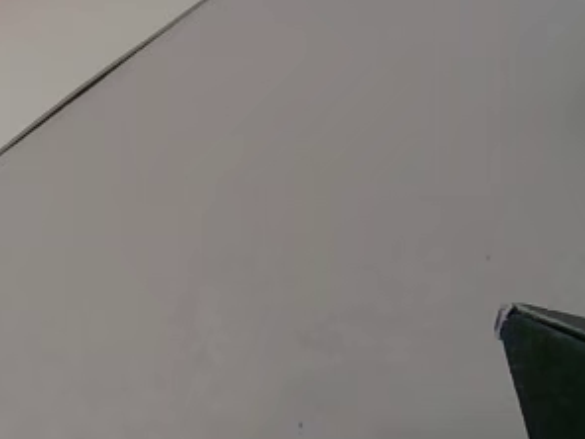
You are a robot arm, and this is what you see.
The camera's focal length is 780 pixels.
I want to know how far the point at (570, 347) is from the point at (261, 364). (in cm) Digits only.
10.5
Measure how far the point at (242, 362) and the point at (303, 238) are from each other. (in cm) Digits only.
4.0
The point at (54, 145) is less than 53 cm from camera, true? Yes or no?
Yes
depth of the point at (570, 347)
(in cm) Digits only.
9.2
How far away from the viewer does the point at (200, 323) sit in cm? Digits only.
19.5
